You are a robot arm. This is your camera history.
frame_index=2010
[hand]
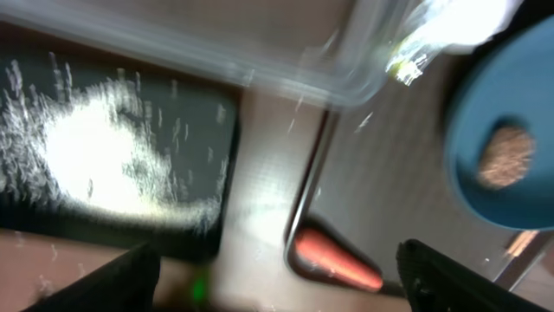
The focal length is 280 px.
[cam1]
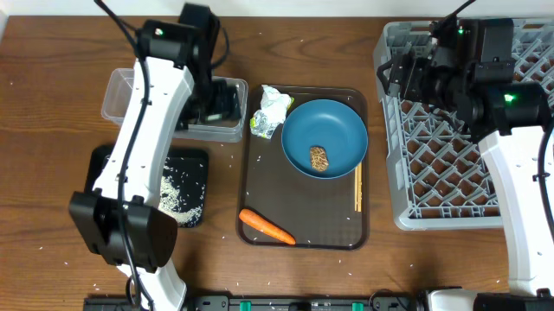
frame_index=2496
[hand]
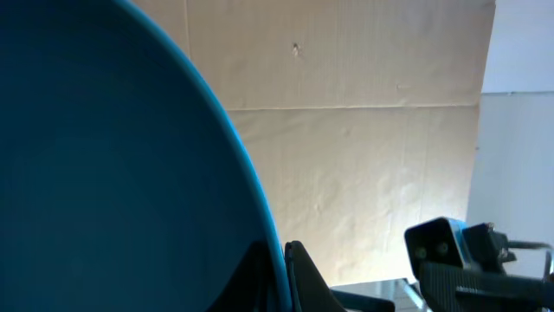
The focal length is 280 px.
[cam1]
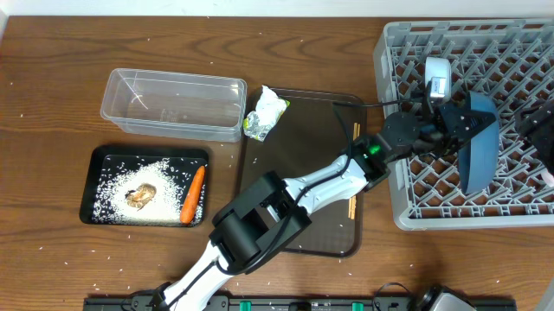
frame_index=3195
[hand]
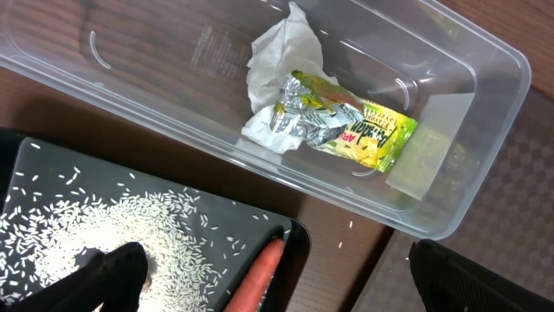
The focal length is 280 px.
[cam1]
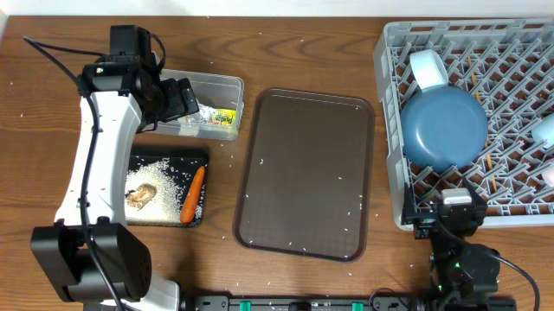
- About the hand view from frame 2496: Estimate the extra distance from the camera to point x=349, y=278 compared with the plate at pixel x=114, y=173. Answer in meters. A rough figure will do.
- 0.52m
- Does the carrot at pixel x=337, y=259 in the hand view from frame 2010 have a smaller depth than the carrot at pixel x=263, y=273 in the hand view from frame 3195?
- Nope
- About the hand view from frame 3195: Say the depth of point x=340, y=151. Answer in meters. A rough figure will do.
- 0.25m
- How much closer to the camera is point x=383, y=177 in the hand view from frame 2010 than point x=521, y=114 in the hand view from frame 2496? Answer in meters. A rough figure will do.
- 1.76m
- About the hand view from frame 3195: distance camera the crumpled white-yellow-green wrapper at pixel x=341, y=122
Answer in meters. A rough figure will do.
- 0.18m
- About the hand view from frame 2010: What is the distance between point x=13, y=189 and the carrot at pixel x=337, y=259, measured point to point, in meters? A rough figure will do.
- 0.37m
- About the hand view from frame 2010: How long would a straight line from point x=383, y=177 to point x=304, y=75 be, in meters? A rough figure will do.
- 0.14m
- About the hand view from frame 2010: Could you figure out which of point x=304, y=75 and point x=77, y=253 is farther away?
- Point x=77, y=253
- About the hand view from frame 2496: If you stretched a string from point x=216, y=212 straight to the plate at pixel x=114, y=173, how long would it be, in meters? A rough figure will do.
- 0.05m
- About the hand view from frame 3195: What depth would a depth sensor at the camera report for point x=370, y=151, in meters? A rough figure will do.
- 0.26m
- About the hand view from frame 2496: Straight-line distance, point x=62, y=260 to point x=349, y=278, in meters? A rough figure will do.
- 0.62m
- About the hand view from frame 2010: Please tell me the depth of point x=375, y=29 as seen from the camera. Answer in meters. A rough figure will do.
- 0.17m
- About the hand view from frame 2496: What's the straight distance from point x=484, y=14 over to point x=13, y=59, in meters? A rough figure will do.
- 0.73m
